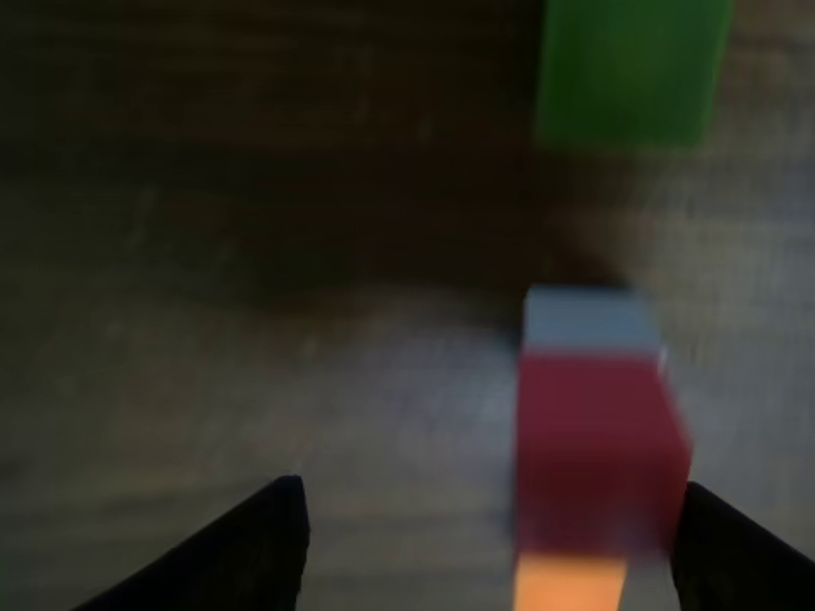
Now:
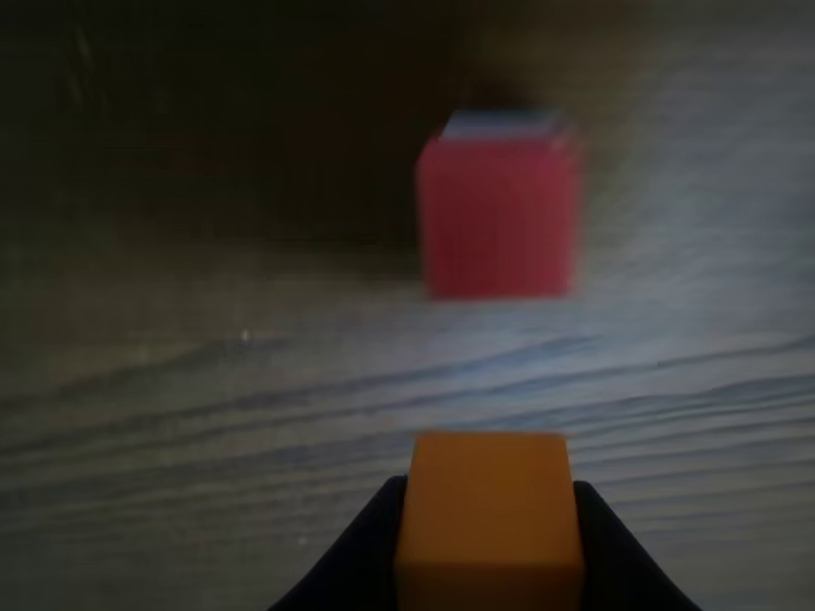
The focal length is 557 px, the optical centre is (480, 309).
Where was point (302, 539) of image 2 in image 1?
out of view
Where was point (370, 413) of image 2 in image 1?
[417, 550]
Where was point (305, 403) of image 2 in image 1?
[350, 536]
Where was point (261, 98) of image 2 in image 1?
[324, 254]
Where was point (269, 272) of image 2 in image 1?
[322, 417]
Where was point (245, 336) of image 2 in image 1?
[292, 472]
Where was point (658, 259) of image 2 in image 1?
[744, 430]
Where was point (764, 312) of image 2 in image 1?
out of view
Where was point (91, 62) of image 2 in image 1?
[146, 210]
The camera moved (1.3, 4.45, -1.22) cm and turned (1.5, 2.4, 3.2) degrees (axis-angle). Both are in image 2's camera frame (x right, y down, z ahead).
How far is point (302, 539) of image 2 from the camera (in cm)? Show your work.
Match in image 1: out of view, so can't triangulate
Estimated depth ≈ 19.6 cm
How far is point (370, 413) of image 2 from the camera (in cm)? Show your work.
Match in image 1: (417, 550)
Lens distortion: small
With the camera's turn undone = (417, 550) rotated by (-1.5, -2.4, -3.2) degrees = (407, 573)
Disparity in y = 573 - 413 = 160 px
Pixels from centre = 573 - 309 = 264 px
Depth = (focal length × move down - pixels from centre × move ahead) / disparity = (557 × 4.45 - 264 × (-1.22)) / 160 = (2478.65 - (-322.08)) / 160 = 2800.73 / 160 = 17.5 cm
